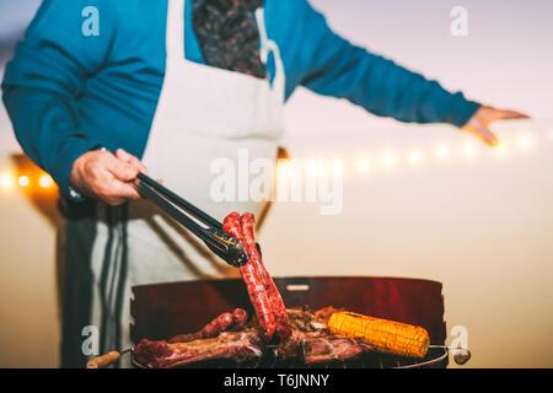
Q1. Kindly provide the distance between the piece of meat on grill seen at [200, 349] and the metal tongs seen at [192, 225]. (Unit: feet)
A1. 0.6 ft

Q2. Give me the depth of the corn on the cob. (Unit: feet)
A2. 3.3 ft

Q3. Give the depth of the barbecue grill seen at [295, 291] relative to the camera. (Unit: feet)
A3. 4.0 ft

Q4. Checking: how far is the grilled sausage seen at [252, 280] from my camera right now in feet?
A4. 3.3 ft

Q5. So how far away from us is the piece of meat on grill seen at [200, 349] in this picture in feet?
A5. 3.3 ft

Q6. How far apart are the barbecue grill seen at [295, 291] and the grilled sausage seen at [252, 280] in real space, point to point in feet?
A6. 0.7 ft

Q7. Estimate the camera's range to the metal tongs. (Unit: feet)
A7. 3.2 ft

